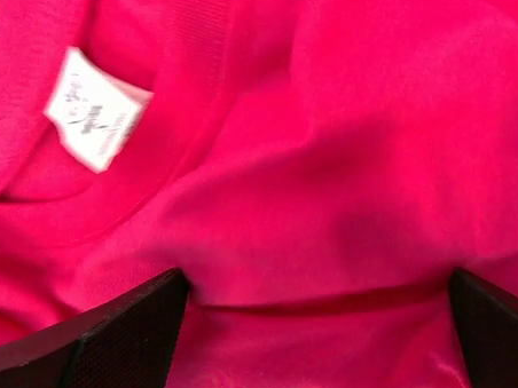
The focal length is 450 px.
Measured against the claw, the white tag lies left.
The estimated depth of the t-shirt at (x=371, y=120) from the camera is 12 cm.
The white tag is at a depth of 13 cm.
